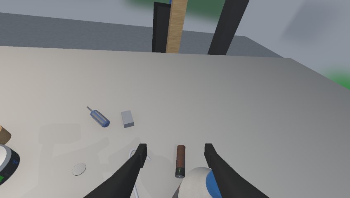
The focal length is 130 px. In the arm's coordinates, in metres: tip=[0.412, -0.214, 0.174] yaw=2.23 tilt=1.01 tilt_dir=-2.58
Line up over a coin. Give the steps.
Coin: at (78, 169)
Where the gripper would land if lowered straight down: (161, 192)
Gap right in the image ≈ -0.174 m
Gap up in the image ≈ 0.034 m
Image right, in the arm's axes = (cos(yaw), sin(yaw)) = (cos(2.23), sin(2.23)) = (-0.612, 0.790)
Image up, in the arm's axes = (-sin(yaw), cos(yaw)) = (-0.790, -0.612)
Move = gap right × image right + gap up × image up = -0.174 × (-0.612, 0.790) + 0.034 × (-0.790, -0.612) = (0.080, -0.158) m
Target = tip + move = (0.412, -0.214) + (0.080, -0.158) = (0.492, -0.372) m
Distance to move = √(0.080² + (-0.158)²) = 0.177 m
Lined up before the move (within 0.02 m)? 0.177 ≥ 0.02, so no
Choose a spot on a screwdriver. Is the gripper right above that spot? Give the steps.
Screwdriver: at (99, 118)
Where the gripper would land if lowered straight down: (161, 192)
Gap right in the image ≈ -0.179 m
Gap up in the image ≈ 0.155 m
Image right, in the arm's axes = (cos(yaw), sin(yaw)) = (cos(2.23), sin(2.23)) = (-0.612, 0.790)
Image up, in the arm's axes = (-sin(yaw), cos(yaw)) = (-0.790, -0.612)
Move = gap right × image right + gap up × image up = -0.179 × (-0.612, 0.790) + 0.155 × (-0.790, -0.612) = (-0.013, -0.236) m
Target = tip + move = (0.412, -0.214) + (-0.013, -0.236) = (0.399, -0.450) m
Distance to move = √((-0.013)² + (-0.236)²) = 0.236 m
Lined up (within 0.02 m)? 0.236 ≥ 0.02, so no
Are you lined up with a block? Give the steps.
Block: at (127, 119)
Where the gripper would land if lowered straight down: (161, 192)
Gap right in the image ≈ -0.108 m
Gap up in the image ≈ 0.163 m
Image right, in the arm's axes = (cos(yaw), sin(yaw)) = (cos(2.23), sin(2.23)) = (-0.612, 0.790)
Image up, in the arm's axes = (-sin(yaw), cos(yaw)) = (-0.790, -0.612)
Move = gap right × image right + gap up × image up = -0.108 × (-0.612, 0.790) + 0.163 × (-0.790, -0.612) = (-0.063, -0.185) m
Target = tip + move = (0.412, -0.214) + (-0.063, -0.185) = (0.349, -0.399) m
Distance to move = √((-0.063)² + (-0.185)²) = 0.195 m
Lined up (within 0.02 m)? 0.195 ≥ 0.02, so no
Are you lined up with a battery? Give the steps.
Battery: at (180, 162)
Where the gripper would land if lowered straight down: (161, 192)
Gap right in the image ≈ 0.039 m
Gap up in the image ≈ 0.055 m
Image right, in the arm's axes = (cos(yaw), sin(yaw)) = (cos(2.23), sin(2.23)) = (-0.612, 0.790)
Image up, in the arm's axes = (-sin(yaw), cos(yaw)) = (-0.790, -0.612)
Move = gap right × image right + gap up × image up = 0.039 × (-0.612, 0.790) + 0.055 × (-0.790, -0.612) = (-0.067, -0.003) m
Target = tip + move = (0.412, -0.214) + (-0.067, -0.003) = (0.345, -0.217) m
Distance to move = √((-0.067)² + (-0.003)²) = 0.067 m
Lined up (within 0.02 m)? 0.067 ≥ 0.02, so no
